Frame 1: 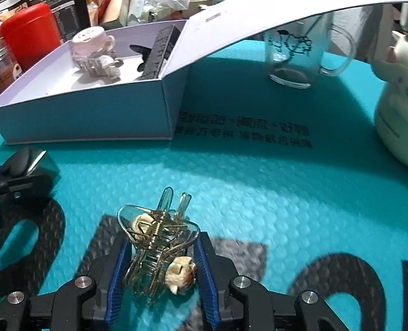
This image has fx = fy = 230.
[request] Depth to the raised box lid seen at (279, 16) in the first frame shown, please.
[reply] ~128 millimeters
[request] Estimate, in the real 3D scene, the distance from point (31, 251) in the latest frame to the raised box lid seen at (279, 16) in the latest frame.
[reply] ~243 millimeters
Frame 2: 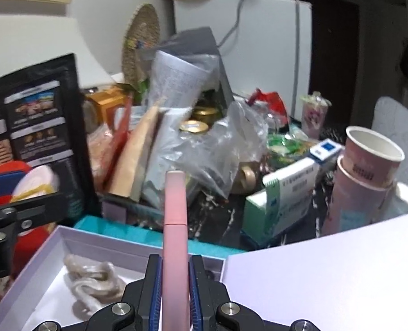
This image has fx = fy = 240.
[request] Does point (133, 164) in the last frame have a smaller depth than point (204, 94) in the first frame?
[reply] No
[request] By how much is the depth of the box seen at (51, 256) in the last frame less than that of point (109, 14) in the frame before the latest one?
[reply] 113 millimeters
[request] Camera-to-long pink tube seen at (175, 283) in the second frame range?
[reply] ~100 millimeters
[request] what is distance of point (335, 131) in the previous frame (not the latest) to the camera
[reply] ~202 millimeters
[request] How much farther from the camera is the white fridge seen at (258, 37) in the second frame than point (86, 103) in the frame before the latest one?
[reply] 603 millimeters
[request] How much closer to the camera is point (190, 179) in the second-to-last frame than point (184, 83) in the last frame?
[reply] 267 millimeters
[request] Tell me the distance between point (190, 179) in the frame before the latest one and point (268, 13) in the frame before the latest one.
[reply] ~141 millimeters
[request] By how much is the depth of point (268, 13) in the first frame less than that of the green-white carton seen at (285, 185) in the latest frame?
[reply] 161 millimeters
